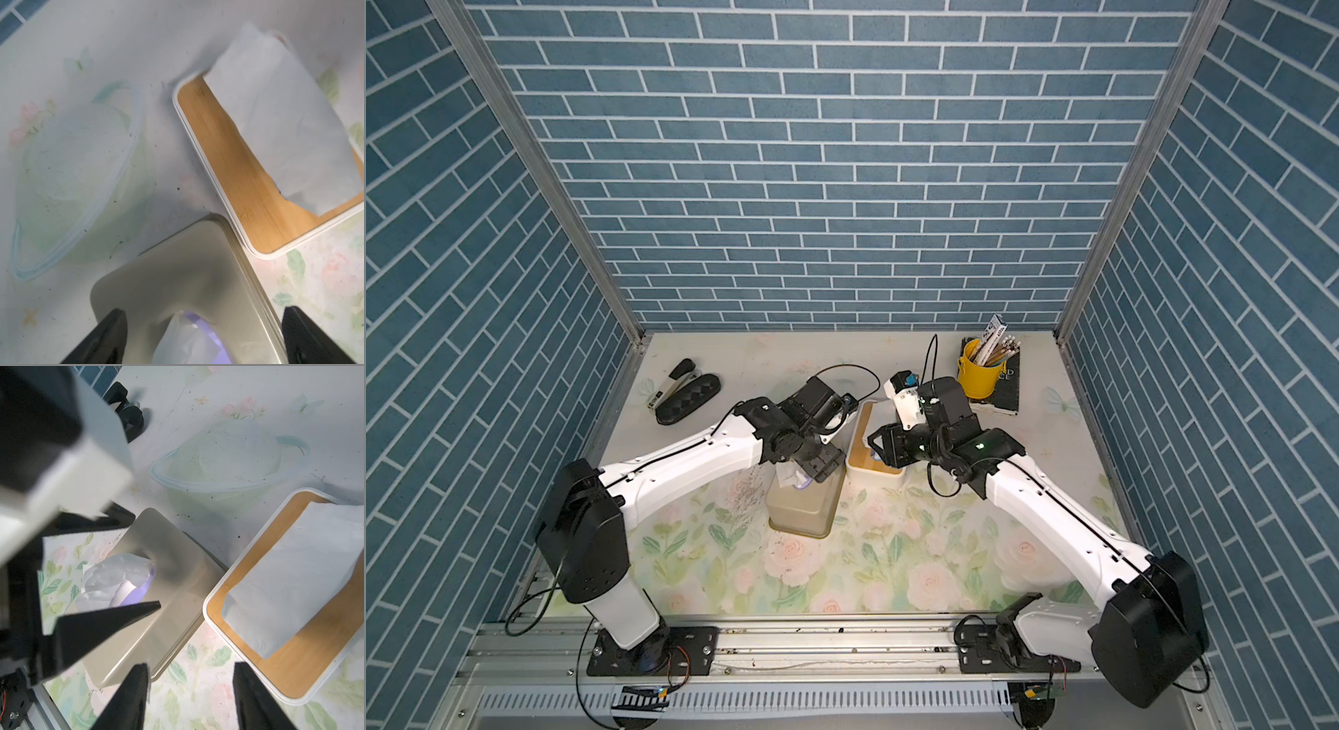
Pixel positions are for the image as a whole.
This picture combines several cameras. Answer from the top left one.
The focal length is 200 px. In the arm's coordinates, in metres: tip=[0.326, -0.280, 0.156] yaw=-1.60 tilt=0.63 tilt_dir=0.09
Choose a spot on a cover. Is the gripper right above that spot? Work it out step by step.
Cover: at (172, 267)
Where the gripper would land: (210, 286)
Gap right in the picture ≈ -0.026 m
Gap up in the picture ≈ 0.010 m
Picture right, in the arm's axes = (cos(yaw), sin(yaw)) = (cos(-1.60), sin(-1.60)) = (-0.029, -1.000)
Picture up, in the arm's axes = (-sin(yaw), cos(yaw)) = (1.000, -0.029)
Move = gap right · picture right + gap up · picture up = -0.026 · (-0.029, -1.000) + 0.010 · (1.000, -0.029) = (0.011, 0.026) m
New position = tip + move = (0.326, -0.280) + (0.011, 0.026) = (0.337, -0.254) m
Distance to move = √(0.011² + 0.026²) = 0.028 m
Lined up (within 0.02 m)? 0.028 ≥ 0.02, so no
